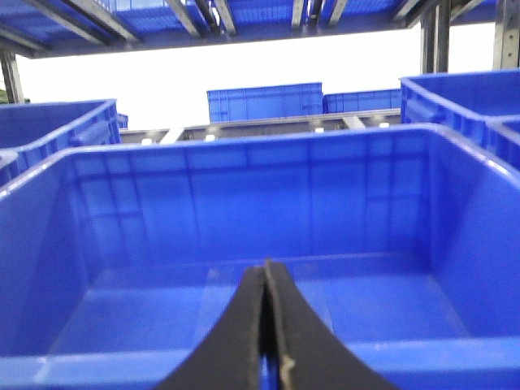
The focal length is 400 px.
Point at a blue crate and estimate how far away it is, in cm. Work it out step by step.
Position in the image: (298, 99)
Edge pixels: (209, 106), (321, 98)
Apparent span = √((321 - 209)² + (106 - 98)²) = 112 px
True span ≈ 42.7 cm
Distance = focal length × true span / apparent span = 400 × 42.7 / 112 = 152.5 cm
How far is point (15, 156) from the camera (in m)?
0.456
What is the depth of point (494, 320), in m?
0.332
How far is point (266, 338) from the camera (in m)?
0.095
